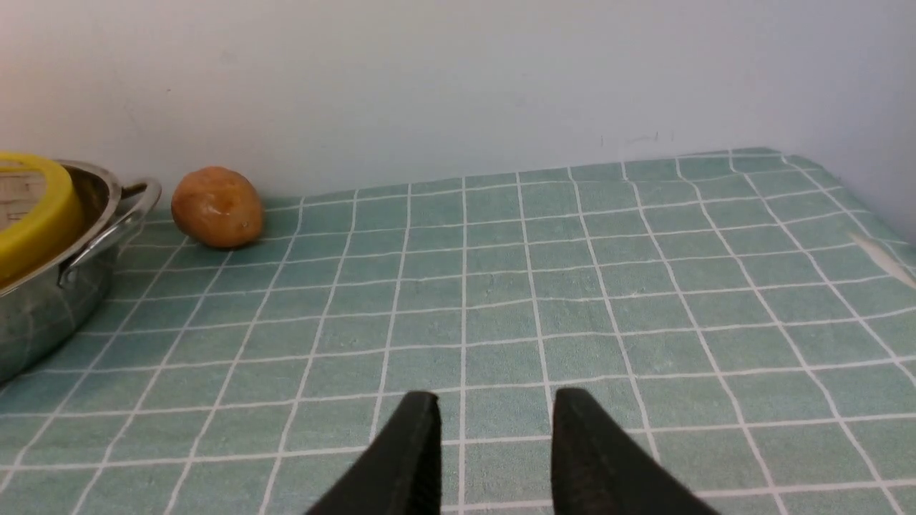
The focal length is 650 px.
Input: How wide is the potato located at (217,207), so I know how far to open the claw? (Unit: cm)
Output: Around 7.1 cm.
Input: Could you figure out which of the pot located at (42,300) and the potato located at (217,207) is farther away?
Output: The potato.
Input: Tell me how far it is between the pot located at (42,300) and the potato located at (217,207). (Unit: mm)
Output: Around 139 mm.
